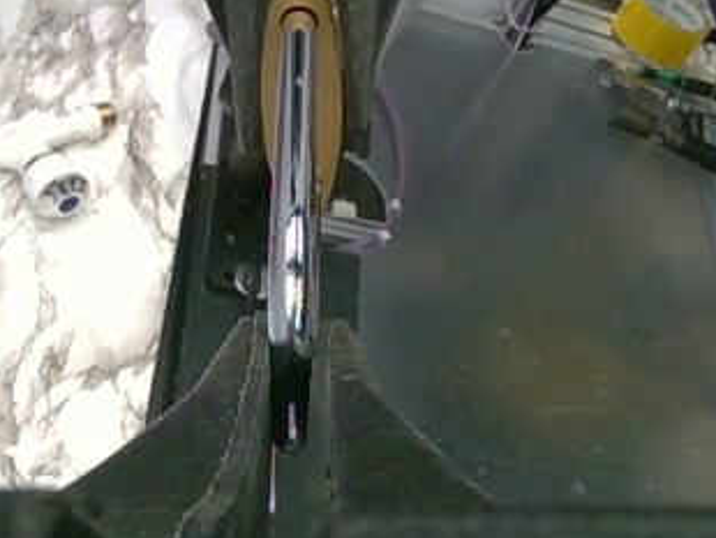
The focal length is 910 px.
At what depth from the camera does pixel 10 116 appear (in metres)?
0.64

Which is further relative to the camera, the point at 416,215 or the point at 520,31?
the point at 520,31

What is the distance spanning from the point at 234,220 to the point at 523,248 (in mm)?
251

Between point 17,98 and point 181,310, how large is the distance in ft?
0.68

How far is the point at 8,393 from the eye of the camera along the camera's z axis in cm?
54.2

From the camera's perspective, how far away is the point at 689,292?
0.81 m

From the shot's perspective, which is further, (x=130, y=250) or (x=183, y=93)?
(x=183, y=93)

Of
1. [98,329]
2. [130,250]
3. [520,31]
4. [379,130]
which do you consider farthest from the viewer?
[520,31]

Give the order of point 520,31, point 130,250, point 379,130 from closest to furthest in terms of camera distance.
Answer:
point 130,250 < point 379,130 < point 520,31

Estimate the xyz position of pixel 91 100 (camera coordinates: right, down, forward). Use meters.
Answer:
(-0.203, -0.128, 0.678)

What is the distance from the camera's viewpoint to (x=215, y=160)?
69.5 cm

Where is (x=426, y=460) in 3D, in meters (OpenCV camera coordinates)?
(0.007, 0.019, 0.090)

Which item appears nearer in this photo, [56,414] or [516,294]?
[56,414]

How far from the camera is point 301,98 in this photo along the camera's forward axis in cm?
16.8

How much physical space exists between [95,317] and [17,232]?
0.266 ft

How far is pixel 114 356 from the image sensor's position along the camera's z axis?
580mm

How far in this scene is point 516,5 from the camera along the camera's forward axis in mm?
898

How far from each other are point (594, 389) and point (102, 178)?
0.41m

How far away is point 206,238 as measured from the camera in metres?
0.65

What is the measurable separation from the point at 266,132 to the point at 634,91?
2.647 ft

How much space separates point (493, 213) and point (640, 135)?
0.22 meters

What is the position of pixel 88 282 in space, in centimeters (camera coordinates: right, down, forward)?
(-17.9, 0.9, 59.9)

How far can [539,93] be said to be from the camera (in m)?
0.88
